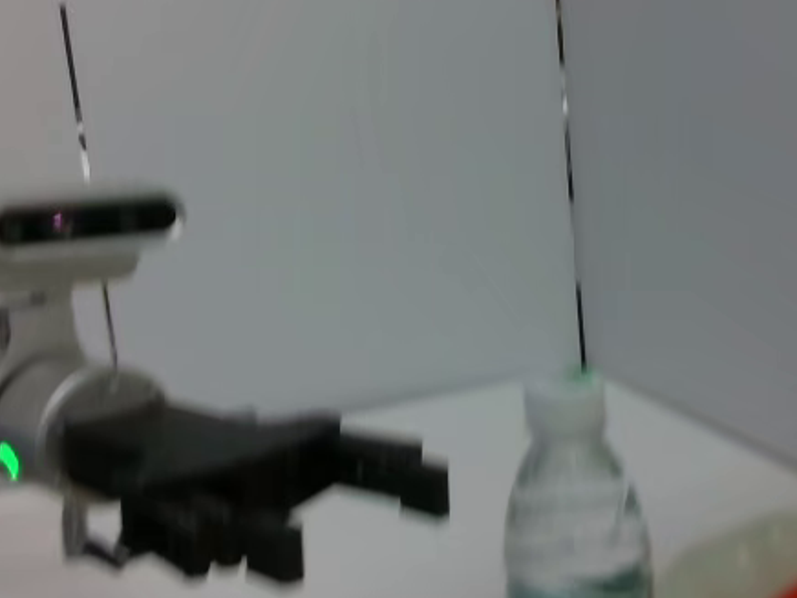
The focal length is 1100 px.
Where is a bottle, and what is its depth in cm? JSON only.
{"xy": [576, 536], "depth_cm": 42.9}
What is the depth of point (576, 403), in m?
0.42
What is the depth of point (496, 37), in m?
0.95
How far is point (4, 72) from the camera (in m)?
0.80
